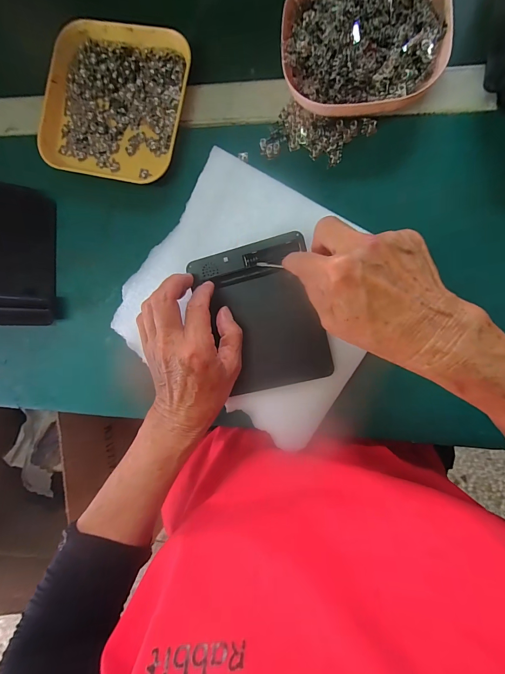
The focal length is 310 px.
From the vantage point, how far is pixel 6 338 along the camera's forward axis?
35.5cm

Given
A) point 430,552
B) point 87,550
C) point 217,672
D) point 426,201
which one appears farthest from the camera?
point 426,201

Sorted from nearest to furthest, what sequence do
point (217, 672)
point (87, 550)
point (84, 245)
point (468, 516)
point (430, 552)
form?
point (217, 672)
point (430, 552)
point (468, 516)
point (87, 550)
point (84, 245)

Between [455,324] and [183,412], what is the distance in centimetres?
21.1

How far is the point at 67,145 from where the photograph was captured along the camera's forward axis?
0.330 meters

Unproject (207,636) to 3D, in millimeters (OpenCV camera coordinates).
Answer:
(-26, 169, 178)

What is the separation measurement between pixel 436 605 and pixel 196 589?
0.138 meters

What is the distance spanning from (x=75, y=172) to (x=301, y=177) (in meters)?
0.231

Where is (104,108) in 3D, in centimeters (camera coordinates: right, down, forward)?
(-15.1, -23.3, 32.1)

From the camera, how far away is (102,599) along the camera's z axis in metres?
0.243

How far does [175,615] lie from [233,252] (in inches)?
10.45

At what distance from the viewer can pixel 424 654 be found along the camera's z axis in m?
0.152

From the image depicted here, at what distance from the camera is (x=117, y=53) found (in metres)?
0.317

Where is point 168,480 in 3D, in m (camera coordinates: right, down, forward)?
(-0.073, 0.124, 0.272)

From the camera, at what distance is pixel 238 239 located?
0.300 m

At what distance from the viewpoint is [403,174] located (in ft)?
0.952

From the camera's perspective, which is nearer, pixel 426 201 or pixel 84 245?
pixel 426 201

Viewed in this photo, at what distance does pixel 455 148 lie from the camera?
10.98 inches

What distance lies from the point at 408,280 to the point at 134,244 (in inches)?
10.43

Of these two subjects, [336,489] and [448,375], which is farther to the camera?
[336,489]

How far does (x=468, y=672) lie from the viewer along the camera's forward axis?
0.146 m

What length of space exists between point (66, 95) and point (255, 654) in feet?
1.601
